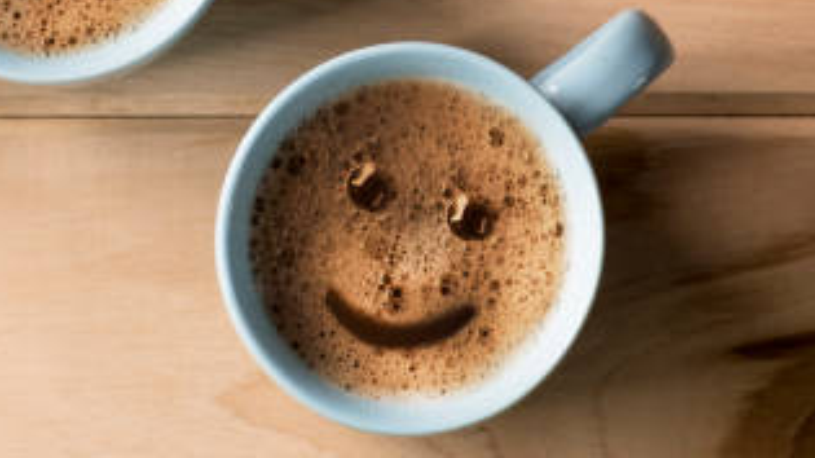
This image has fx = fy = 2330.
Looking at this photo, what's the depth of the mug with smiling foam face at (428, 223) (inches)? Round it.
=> ~21 in
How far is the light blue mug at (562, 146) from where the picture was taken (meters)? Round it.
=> ~0.52 m
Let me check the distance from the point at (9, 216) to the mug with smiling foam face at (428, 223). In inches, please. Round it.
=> ~4 in
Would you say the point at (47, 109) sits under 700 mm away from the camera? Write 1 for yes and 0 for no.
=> 1
